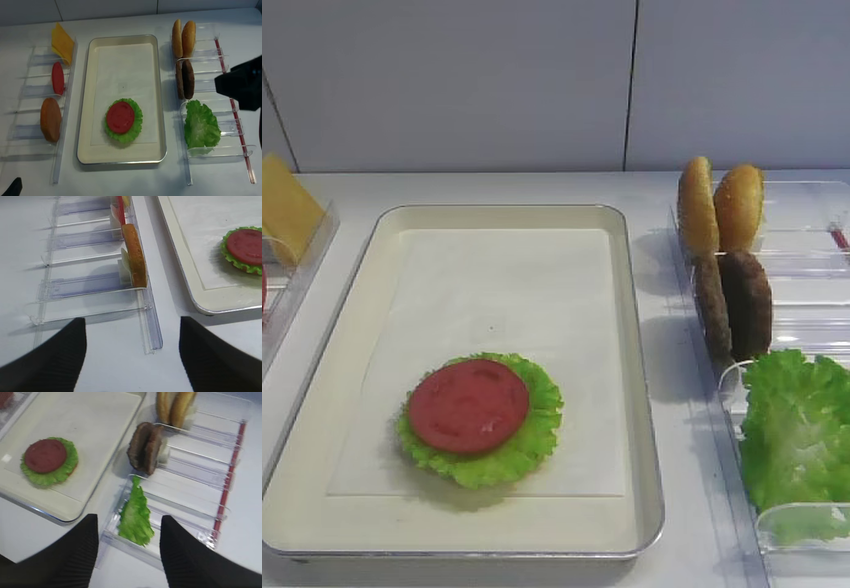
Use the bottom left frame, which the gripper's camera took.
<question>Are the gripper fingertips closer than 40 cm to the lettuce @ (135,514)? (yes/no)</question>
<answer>Yes</answer>
